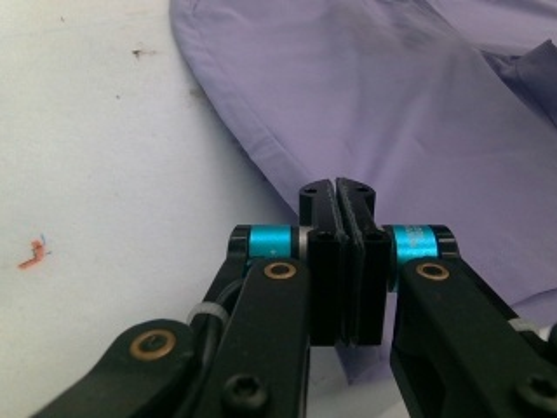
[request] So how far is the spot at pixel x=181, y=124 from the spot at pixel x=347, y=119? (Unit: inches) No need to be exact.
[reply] 3
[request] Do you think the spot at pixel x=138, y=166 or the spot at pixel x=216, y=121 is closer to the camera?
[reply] spot at pixel x=138, y=166
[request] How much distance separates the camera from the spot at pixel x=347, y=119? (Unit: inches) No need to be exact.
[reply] 8
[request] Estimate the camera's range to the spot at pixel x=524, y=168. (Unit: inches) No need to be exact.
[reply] 8
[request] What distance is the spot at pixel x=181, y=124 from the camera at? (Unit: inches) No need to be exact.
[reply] 7
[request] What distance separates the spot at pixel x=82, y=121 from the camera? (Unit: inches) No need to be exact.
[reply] 7
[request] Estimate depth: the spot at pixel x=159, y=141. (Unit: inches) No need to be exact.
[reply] 7
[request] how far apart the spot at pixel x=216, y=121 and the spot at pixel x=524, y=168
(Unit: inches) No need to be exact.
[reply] 7
